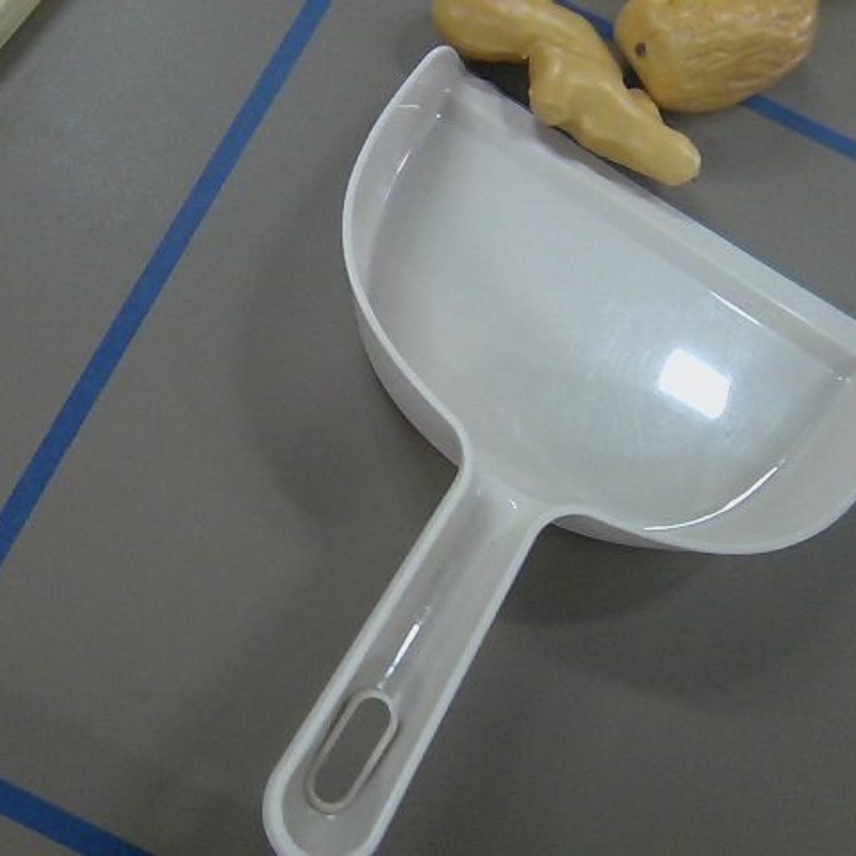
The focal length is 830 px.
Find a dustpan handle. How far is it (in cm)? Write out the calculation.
Location: (327, 810)
Endpoints: (350, 648), (449, 700)
Span in pixels = sqrt((449 - 350)**2 + (700 - 648)**2) = 112 px
Physical span ~ 3.3 cm
Distance from the camera = focal length * physical span / span in pixels = 830 * 3.3 / 112 = 24.5 cm
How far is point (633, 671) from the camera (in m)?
0.316
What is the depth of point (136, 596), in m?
0.308
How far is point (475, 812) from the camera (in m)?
0.299
